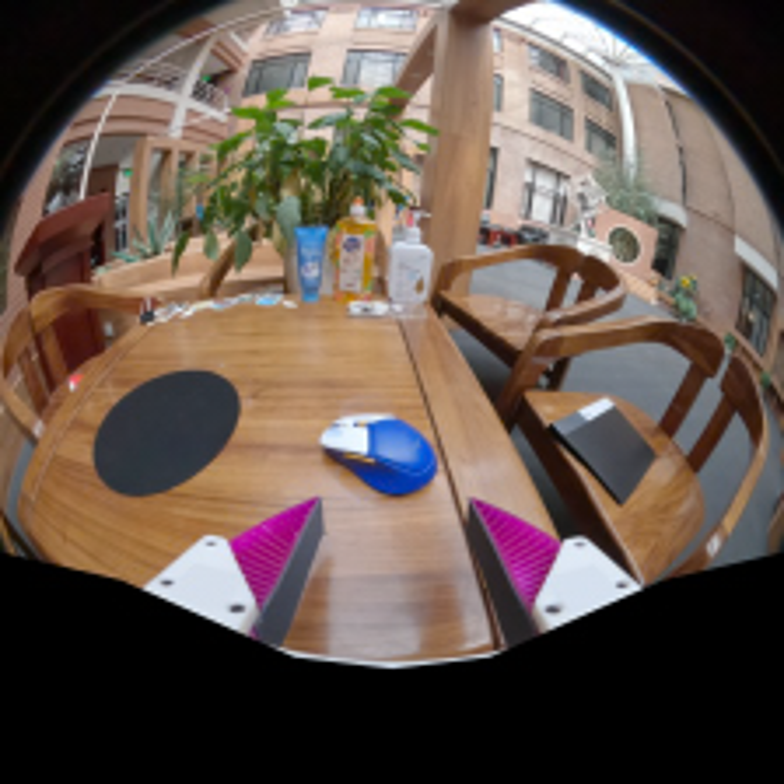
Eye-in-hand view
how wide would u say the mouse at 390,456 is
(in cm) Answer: Maybe 6.4 centimetres.
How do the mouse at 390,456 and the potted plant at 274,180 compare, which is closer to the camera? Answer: Closer: the mouse
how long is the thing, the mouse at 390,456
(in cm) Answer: I'd put the mouse at 390,456 at 9.7 centimetres.
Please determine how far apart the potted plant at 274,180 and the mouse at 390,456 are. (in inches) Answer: I get 38.6 inches.
